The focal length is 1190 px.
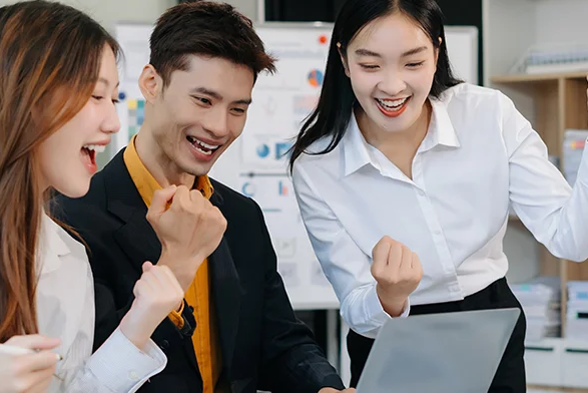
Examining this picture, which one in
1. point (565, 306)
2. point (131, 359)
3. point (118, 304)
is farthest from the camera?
point (565, 306)

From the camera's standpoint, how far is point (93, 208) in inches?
91.8

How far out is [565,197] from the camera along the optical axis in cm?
252

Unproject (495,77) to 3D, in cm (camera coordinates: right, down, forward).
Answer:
(85, -50, 499)

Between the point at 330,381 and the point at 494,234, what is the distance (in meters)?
0.52

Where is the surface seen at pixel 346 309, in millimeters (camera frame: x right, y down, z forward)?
(108, 234, 2465)

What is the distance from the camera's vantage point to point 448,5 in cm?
569

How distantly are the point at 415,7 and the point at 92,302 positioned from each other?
921 mm

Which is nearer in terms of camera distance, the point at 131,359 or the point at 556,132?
the point at 131,359

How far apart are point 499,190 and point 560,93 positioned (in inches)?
92.3

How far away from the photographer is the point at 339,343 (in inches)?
220

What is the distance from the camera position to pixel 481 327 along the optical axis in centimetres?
170

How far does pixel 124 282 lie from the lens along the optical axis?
2.29 meters

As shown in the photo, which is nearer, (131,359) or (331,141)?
(131,359)

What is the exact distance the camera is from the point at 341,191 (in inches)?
103

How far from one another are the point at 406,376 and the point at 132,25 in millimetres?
3623

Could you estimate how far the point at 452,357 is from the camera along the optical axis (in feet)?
5.51

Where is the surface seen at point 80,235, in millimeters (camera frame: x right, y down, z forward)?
(-405, 73, 2277)

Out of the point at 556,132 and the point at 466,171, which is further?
the point at 556,132

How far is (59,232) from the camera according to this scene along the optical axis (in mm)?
2052

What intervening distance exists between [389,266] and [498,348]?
1.01 feet

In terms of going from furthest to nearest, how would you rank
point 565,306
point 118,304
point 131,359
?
point 565,306 > point 118,304 > point 131,359

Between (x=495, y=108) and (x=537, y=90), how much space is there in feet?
8.59
